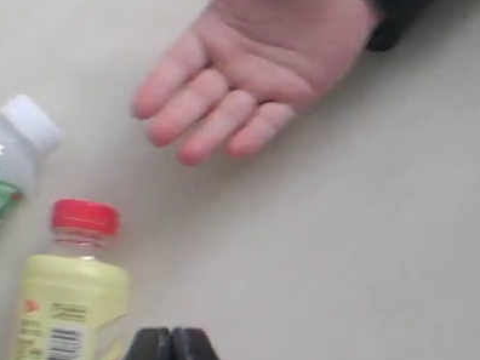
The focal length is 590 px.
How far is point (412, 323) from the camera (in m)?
0.38
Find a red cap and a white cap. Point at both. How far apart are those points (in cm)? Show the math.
Red cap: at (85, 218), depth: about 35.0 cm
White cap: at (32, 125), depth: about 36.2 cm
Difference across the image: about 6.6 cm
Depth difference = 36.2 - 35.0 = 1.2 cm
Total distance = sqrt(difference across the image^2 + depth difference^2) = sqrt(6.6^2 + 1.2^2) = 6.7 cm
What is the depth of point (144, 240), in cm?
39.6
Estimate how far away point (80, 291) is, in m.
0.33
